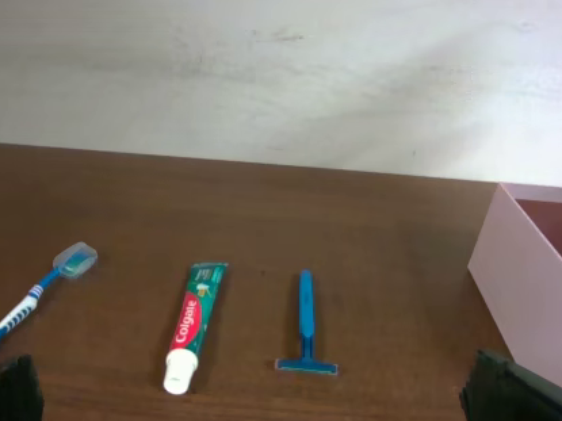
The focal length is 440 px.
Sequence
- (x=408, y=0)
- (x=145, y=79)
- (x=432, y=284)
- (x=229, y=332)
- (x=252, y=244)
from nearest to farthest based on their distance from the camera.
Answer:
(x=229, y=332) < (x=432, y=284) < (x=252, y=244) < (x=408, y=0) < (x=145, y=79)

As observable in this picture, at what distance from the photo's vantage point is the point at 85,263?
0.381m

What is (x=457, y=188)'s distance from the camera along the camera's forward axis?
603 mm

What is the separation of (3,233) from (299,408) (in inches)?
13.50

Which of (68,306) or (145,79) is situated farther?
(145,79)

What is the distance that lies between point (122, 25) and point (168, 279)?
0.351 meters

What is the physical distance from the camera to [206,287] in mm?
354

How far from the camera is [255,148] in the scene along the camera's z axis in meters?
0.623

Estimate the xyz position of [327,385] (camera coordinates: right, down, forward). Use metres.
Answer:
(0.031, 0.120, 0.300)

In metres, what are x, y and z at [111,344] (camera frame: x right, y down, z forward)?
(-0.124, 0.098, 0.313)

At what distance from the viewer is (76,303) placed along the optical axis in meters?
0.347

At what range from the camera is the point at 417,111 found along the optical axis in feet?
1.921

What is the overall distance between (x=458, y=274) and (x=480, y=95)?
264 mm

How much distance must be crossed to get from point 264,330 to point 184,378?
0.082m

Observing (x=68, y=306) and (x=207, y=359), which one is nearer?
(x=207, y=359)

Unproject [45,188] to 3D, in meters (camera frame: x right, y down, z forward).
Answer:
(-0.286, -0.026, 0.518)

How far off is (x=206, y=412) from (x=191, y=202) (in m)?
0.284

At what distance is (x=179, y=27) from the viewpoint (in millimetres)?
546

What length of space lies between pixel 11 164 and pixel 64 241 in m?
0.226

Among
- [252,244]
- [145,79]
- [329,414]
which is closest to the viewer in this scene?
[329,414]

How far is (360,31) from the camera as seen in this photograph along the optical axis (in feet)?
1.772

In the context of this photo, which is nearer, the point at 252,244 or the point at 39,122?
the point at 252,244

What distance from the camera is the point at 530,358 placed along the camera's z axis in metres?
0.316
